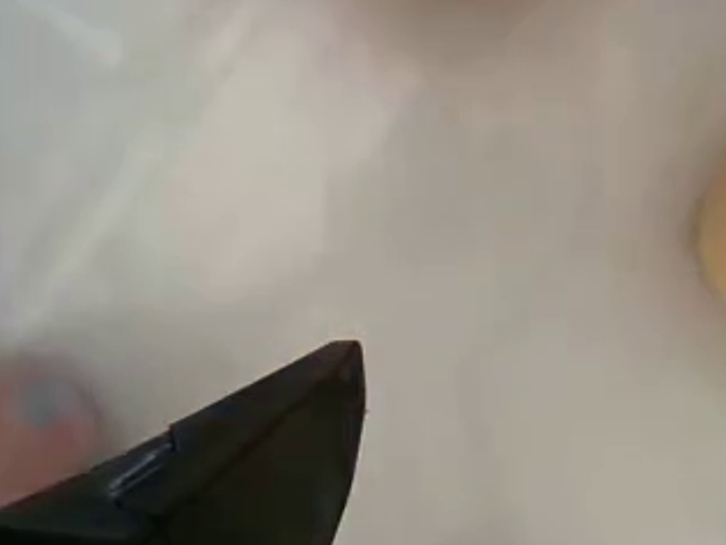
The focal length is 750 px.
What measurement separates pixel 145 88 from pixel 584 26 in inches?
6.91

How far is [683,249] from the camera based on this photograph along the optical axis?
0.301 meters

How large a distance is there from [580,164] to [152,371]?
198 millimetres

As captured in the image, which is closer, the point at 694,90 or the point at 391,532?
the point at 694,90

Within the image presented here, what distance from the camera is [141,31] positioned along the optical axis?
0.999 feet

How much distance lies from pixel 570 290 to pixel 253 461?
0.828 feet

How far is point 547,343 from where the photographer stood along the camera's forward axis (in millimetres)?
314

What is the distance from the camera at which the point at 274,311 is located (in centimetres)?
32.2

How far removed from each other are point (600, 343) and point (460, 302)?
0.064 meters

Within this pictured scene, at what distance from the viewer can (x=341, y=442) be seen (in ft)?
0.328

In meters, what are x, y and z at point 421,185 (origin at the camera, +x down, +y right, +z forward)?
(-0.036, 0.025, 0.306)

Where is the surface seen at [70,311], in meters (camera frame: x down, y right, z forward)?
(0.016, -0.117, 0.329)

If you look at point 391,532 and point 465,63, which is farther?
point 391,532

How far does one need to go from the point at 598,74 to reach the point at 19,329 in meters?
0.258

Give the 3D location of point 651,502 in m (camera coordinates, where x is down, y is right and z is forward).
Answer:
(0.106, 0.131, 0.325)

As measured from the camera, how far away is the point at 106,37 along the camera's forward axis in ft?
1.004

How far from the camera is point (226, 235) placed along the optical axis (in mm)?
317

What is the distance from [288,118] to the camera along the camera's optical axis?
1.003 ft

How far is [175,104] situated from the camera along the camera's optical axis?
309 mm

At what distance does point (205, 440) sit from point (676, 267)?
0.270m
